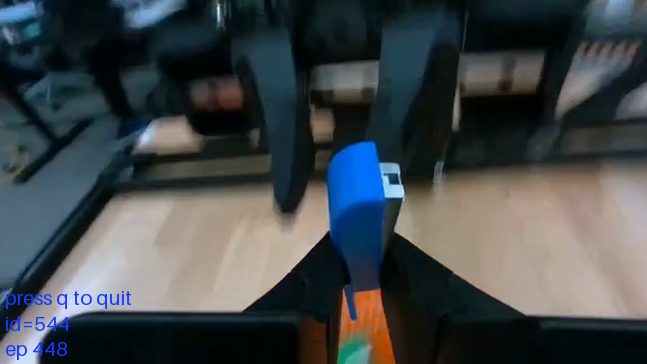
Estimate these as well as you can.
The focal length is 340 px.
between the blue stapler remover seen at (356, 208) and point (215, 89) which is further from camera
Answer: Point (215, 89)
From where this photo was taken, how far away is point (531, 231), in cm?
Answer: About 29.5 cm
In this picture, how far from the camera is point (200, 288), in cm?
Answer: About 31.5 cm
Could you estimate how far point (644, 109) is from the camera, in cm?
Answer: About 34.8 cm
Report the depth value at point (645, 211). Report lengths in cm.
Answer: About 28.9 cm
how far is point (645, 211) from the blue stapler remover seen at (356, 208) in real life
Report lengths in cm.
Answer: About 34.7 cm
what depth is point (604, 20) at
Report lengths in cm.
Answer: About 13.2 cm
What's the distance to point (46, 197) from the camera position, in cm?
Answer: About 197.6 cm
